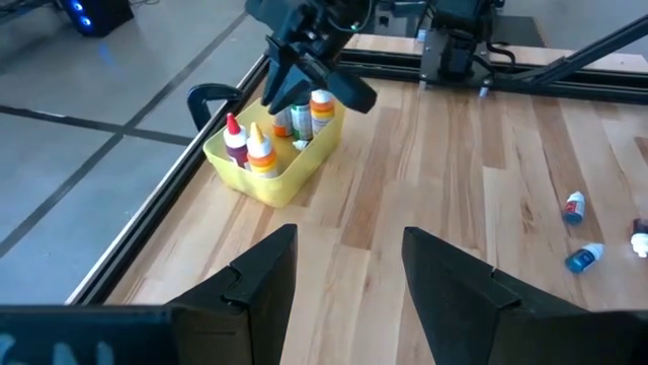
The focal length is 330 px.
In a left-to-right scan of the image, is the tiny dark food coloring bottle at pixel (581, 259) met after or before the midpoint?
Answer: After.
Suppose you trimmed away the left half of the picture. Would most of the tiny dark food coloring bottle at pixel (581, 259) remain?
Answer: Yes.
